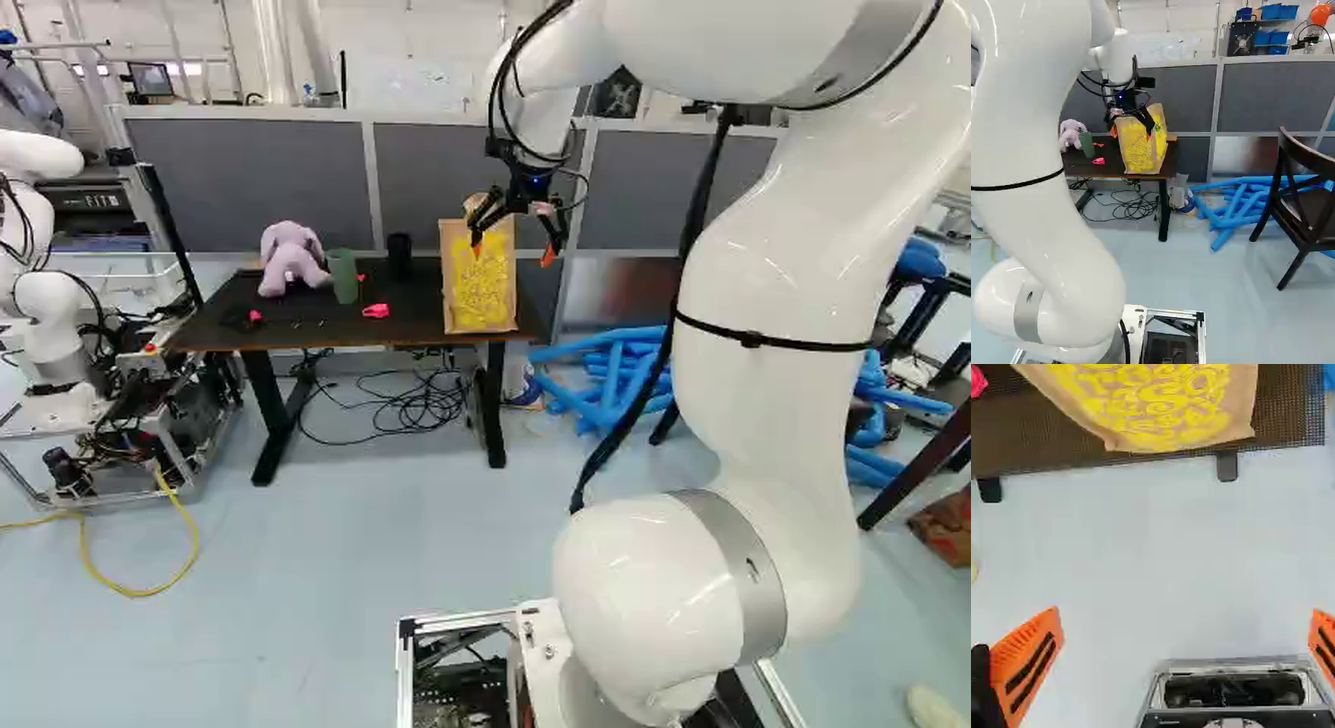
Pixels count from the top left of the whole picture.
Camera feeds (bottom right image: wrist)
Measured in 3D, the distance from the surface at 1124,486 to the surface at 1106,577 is 34.3cm.
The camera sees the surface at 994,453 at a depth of 51.2cm.
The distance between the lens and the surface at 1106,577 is 118.7cm.
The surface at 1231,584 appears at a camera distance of 109.5cm.
